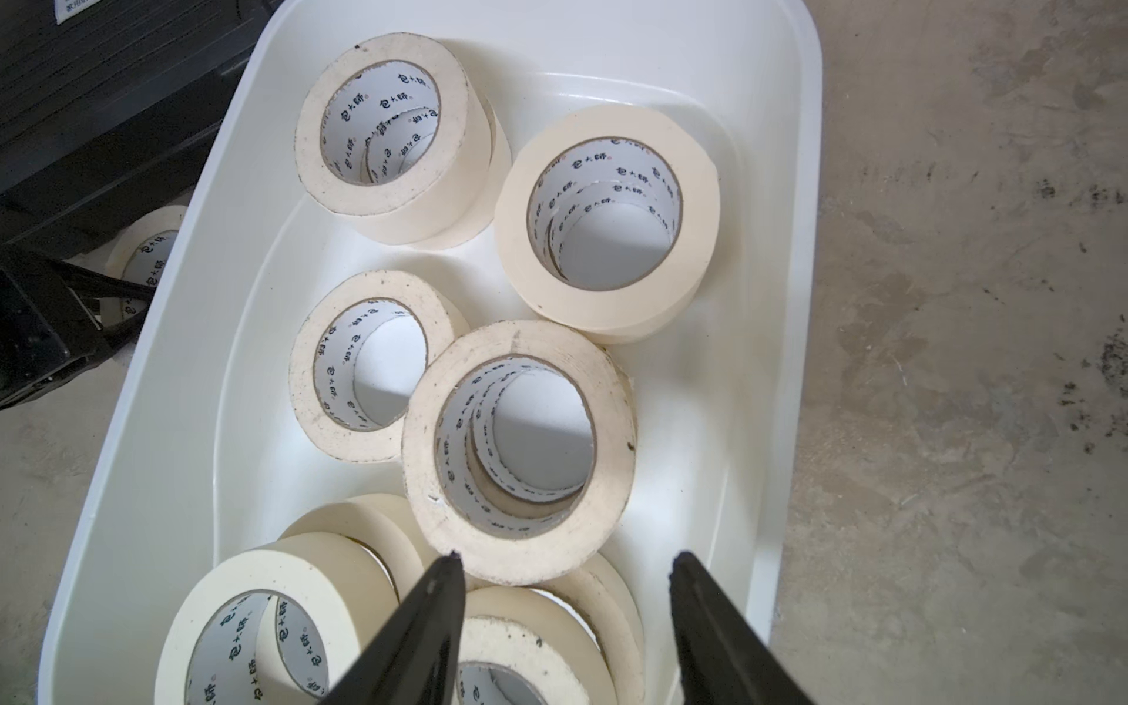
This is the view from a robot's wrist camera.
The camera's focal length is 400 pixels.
i wonder if the art tape roll @ (620, 155) is wider than 80 millimeters
Return a boolean.
=> True
what depth is the art tape roll @ (620, 155) at
I need it in millimeters.
=> About 222 millimeters.
